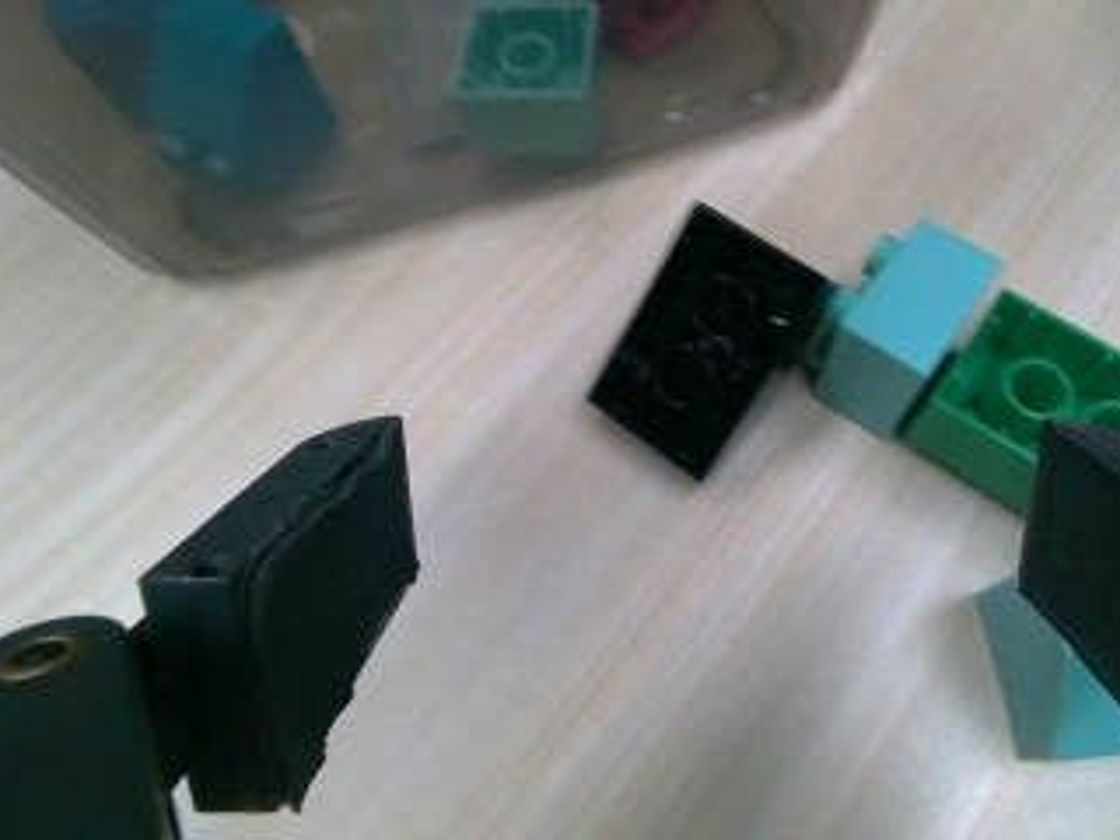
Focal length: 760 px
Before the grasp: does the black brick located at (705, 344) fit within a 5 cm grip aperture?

Yes

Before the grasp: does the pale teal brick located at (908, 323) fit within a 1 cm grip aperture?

No

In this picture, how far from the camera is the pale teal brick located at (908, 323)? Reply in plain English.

It's roughly 14.4 cm from the lens.

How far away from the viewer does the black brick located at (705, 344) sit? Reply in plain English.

Roughly 15.6 cm from the viewpoint.

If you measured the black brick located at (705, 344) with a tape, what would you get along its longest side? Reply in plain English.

It's about 4.7 cm long.

